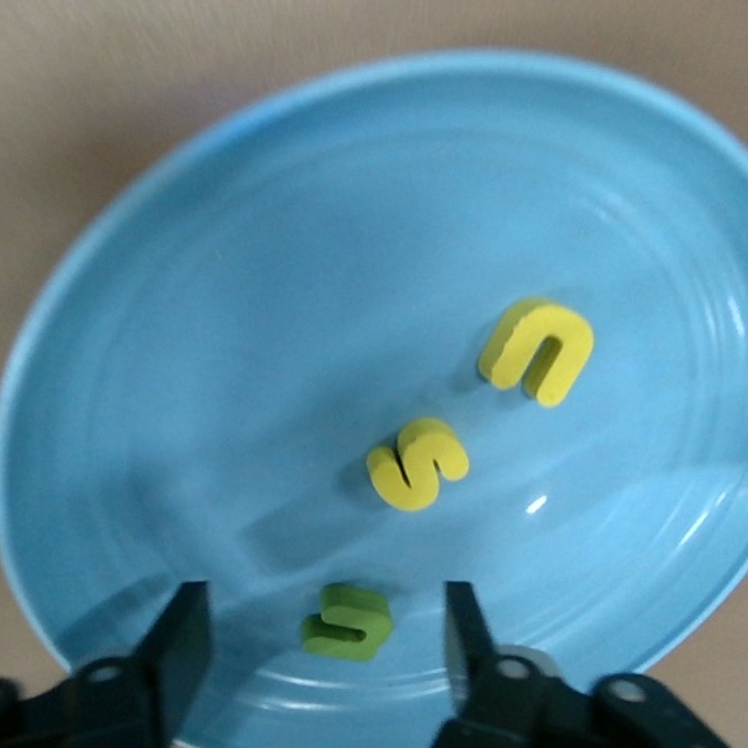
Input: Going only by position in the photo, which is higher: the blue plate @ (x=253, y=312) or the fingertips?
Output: In the photo, the blue plate @ (x=253, y=312) appears higher than the fingertips.
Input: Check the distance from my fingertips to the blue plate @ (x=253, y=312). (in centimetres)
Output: That's about 8.4 centimetres.
